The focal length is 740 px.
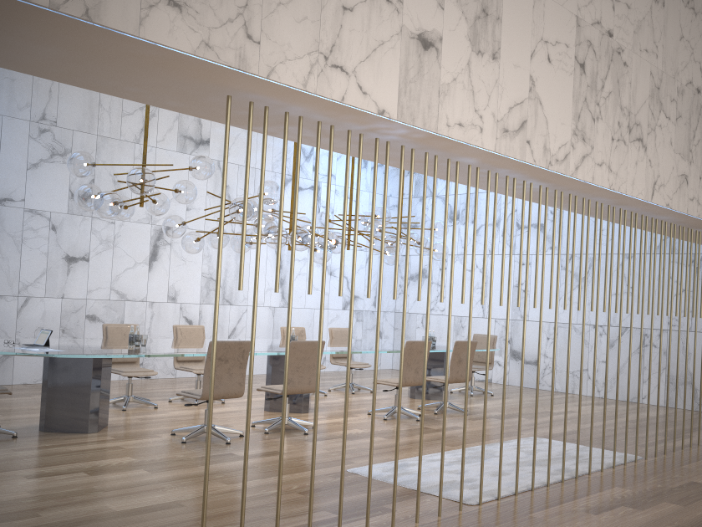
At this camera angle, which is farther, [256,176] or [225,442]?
[256,176]

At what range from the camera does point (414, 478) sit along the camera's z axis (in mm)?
6030

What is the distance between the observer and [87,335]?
11.3 metres

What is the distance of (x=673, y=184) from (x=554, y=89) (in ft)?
7.58

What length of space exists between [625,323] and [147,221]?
8.14 m

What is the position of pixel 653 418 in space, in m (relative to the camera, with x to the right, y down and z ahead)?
(4.33, 2.22, 10.42)

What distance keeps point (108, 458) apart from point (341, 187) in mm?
9528

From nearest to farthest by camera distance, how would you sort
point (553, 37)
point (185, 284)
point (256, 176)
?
1. point (553, 37)
2. point (185, 284)
3. point (256, 176)

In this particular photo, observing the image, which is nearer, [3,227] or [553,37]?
[553,37]

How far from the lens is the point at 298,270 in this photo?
46.9 feet

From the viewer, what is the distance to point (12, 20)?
10.1ft

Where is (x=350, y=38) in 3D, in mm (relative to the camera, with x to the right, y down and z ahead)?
(-1, -1210, 4033)

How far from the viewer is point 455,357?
387 inches

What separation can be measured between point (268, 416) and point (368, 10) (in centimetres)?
591

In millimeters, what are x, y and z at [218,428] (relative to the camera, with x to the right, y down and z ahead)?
(-1330, 1660, 7452)

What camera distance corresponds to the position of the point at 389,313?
634 inches

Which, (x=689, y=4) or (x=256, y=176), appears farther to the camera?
(x=256, y=176)

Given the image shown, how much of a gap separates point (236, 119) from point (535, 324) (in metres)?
10.3

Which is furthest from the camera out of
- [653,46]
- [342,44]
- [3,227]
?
[3,227]

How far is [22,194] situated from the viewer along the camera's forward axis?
420 inches

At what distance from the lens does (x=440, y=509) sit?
5.03 meters

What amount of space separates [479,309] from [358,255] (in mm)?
2735

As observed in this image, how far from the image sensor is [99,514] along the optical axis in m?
4.74
